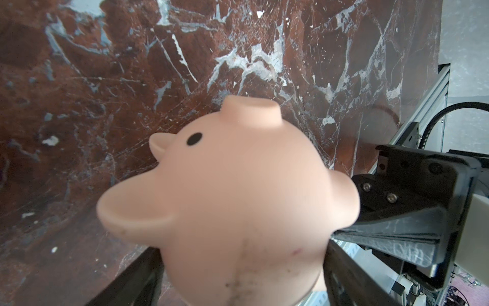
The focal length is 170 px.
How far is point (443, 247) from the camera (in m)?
0.123
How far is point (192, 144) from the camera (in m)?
0.072
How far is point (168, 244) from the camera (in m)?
0.069
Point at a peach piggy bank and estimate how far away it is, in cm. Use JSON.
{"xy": [240, 205], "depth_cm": 6.2}
